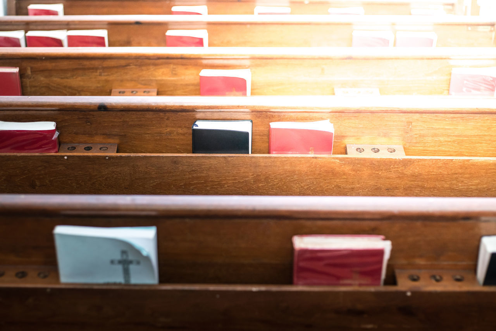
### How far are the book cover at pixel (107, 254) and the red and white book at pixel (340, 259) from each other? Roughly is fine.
0.5 metres

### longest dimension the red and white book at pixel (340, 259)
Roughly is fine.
0.2 metres

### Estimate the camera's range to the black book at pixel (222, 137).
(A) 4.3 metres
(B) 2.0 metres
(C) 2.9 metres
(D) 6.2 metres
B

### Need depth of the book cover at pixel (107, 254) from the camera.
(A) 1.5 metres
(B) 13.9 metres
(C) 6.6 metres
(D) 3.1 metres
A

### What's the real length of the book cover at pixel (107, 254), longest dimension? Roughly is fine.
0.2 metres

